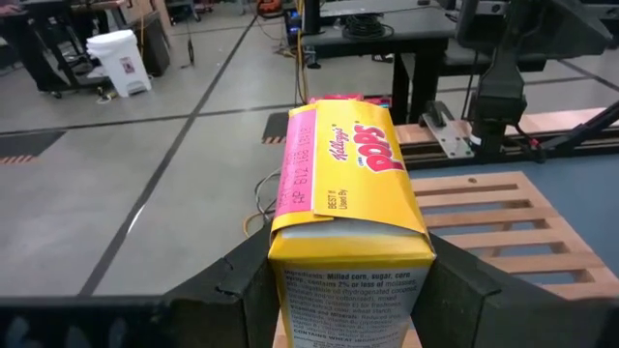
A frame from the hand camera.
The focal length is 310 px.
Q: How far is the surface at (225, 192) from me, looking through this camera?
A: I'd say 2.00 m.
Q: Can you tell me whether the surface at (486, 76) or the surface at (168, 87) is closer to the camera?
A: The nearer one is the surface at (486, 76).
Q: Please estimate how far the surface at (143, 198) lies from the surface at (168, 87).
A: approx 2.06 m
Q: What is the depth value of the surface at (292, 78)?
A: 3.46 m, roughly.
Q: Range to the surface at (237, 269)?
A: 0.07 m, roughly.
Q: What depth does the camera see the surface at (143, 198) at?
A: Estimated at 2.03 m.
Q: Can you tell how far the surface at (344, 174) is from the camera?
A: Depth: 0.08 m.
Q: Measure the straight-line distance from the surface at (237, 269) to the surface at (486, 76).
A: Somewhere around 0.61 m.
